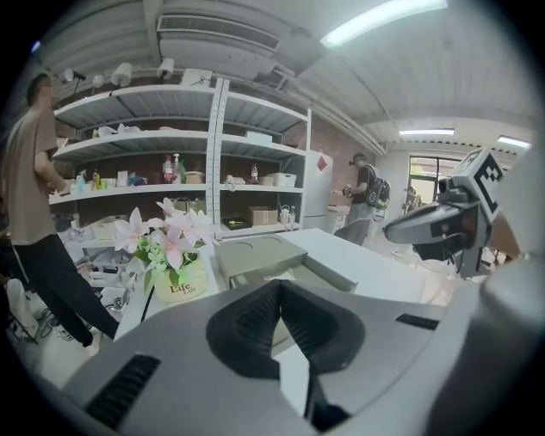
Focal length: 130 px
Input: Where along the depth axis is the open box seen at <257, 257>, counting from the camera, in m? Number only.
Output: 0.334
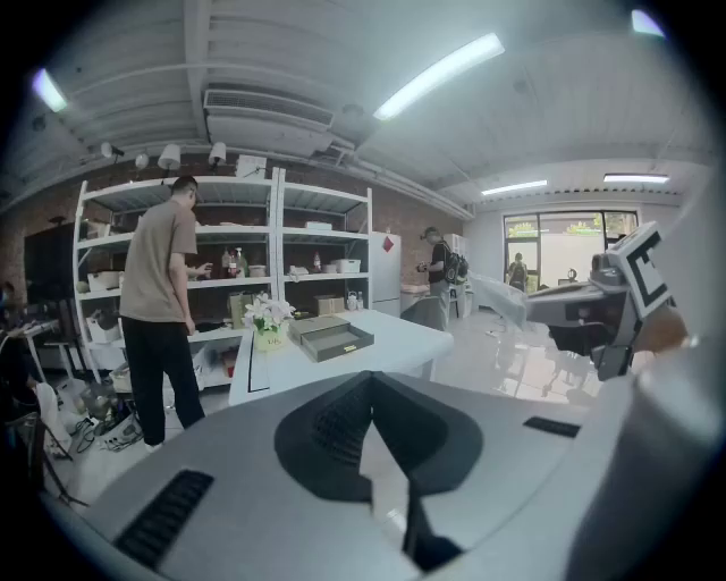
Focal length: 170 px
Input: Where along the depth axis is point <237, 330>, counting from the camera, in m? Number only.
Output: 1.211
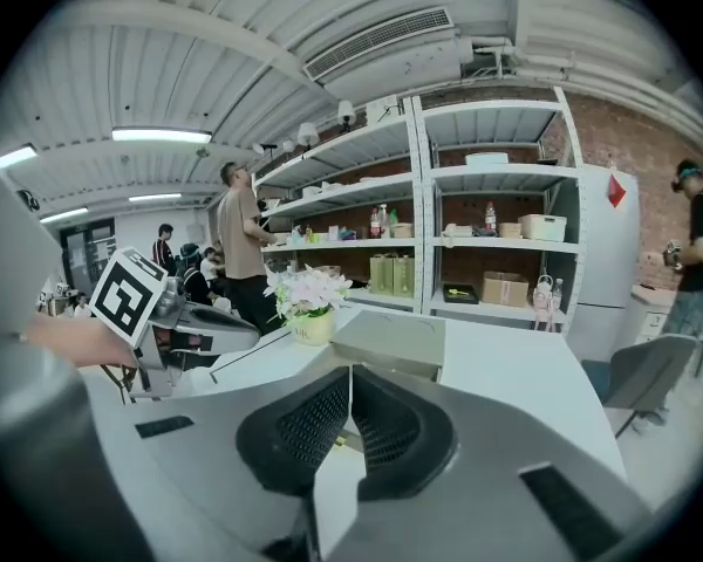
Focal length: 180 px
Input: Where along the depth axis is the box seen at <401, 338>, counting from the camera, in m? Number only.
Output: 0.365
